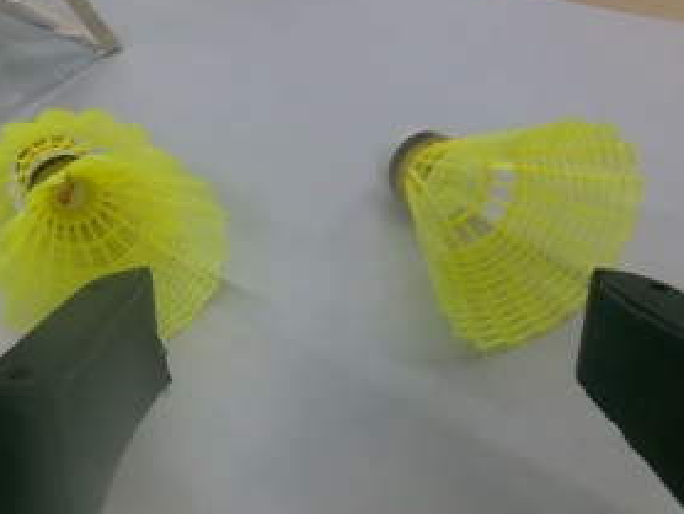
How broad is the yellow plastic shuttlecock seen at (520, 195), in cm?
I'd put it at 6 centimeters.
